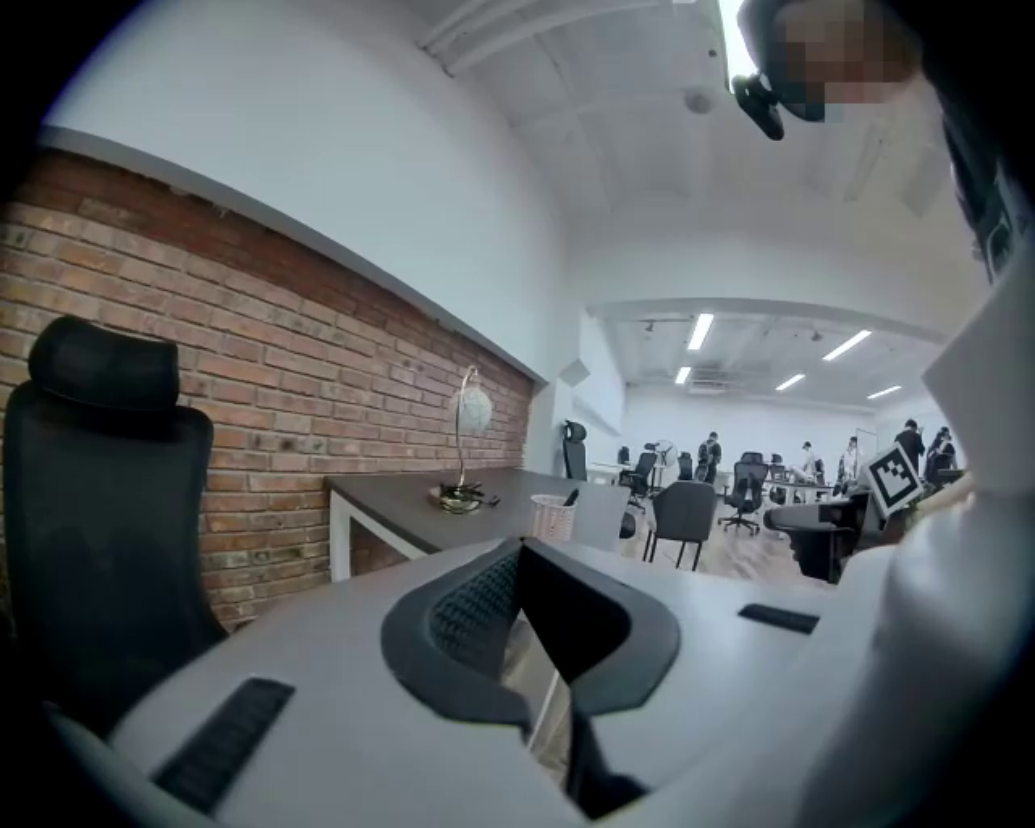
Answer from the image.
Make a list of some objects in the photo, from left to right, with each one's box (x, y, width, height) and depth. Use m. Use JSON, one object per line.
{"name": "white globe table lamp", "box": [432, 365, 60, 149], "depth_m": 0.682}
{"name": "white mesh pen holder", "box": [530, 495, 47, 47], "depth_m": 0.406}
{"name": "black chair", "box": [563, 420, 24, 62], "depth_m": 1.875}
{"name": "black chair", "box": [618, 451, 39, 58], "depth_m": 3.542}
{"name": "black chair", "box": [642, 480, 74, 91], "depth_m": 1.383}

